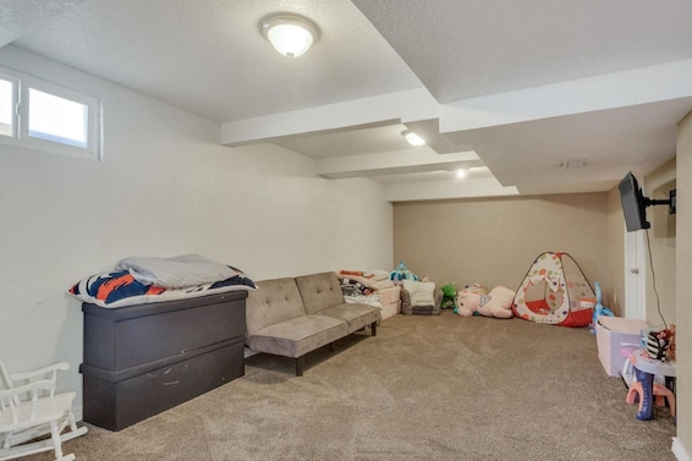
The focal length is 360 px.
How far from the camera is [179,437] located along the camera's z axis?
7.53 feet

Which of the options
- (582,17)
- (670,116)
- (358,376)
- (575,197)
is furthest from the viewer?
(575,197)

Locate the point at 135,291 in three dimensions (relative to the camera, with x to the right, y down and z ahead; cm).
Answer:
(-144, 42, 253)

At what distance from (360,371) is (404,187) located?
4.28 metres

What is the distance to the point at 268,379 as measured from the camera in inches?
129

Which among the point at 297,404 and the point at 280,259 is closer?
the point at 297,404

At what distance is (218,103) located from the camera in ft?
10.3

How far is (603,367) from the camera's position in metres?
3.36

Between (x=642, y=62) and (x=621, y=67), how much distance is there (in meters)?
0.08

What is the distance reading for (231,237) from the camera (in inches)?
150

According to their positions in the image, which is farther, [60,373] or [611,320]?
[611,320]

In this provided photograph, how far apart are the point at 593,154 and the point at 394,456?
2.73 m

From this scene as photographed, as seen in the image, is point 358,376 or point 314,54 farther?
point 358,376

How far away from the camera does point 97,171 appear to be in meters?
2.73

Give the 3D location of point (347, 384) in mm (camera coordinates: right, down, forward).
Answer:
(19, 1320, 3092)

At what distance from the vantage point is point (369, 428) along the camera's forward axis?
2341 millimetres

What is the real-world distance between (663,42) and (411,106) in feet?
4.93

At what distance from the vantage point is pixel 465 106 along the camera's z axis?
228 centimetres

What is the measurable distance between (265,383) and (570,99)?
3074 mm

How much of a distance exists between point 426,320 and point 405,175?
2.43 m

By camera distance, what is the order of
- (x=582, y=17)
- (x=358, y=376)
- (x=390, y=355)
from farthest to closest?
(x=390, y=355)
(x=358, y=376)
(x=582, y=17)

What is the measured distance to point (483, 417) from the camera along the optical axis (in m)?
2.45

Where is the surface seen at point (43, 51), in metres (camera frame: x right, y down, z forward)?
(-1.92, -1.13, 2.40)
